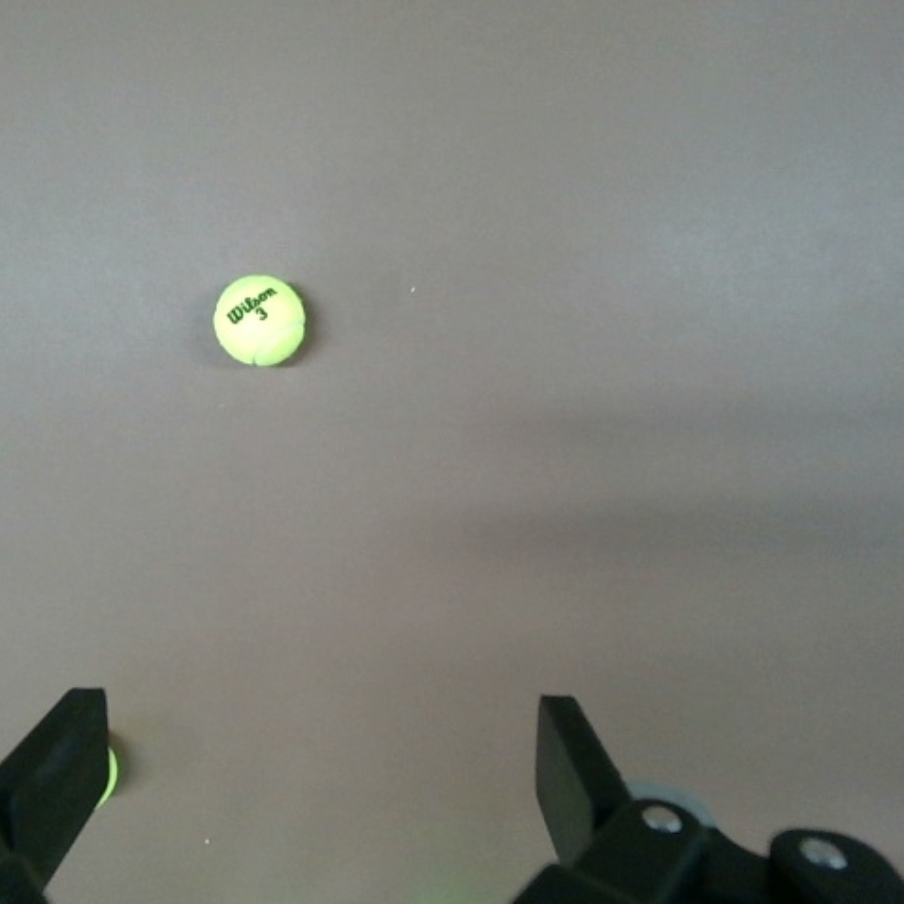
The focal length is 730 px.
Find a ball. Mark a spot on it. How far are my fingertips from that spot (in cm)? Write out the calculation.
Where the fingertips would meet: pixel (323, 736), depth ≈ 16.4 cm
Ball: pixel (260, 311), depth ≈ 53.3 cm
Ahead = object depth - fingertip depth = 53.3 - 16.4 = 36.9 cm
Right of the fingertips ≈ -6.9 cm
Down from the fingertips ≈ -17.1 cm
Total distance = √(ahead² + right² + down²) = √(36.9² + (-6.9)² + (-17.1)²) = 41.3 cm
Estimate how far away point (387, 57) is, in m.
0.561
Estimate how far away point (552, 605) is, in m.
0.633
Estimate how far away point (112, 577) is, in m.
0.631
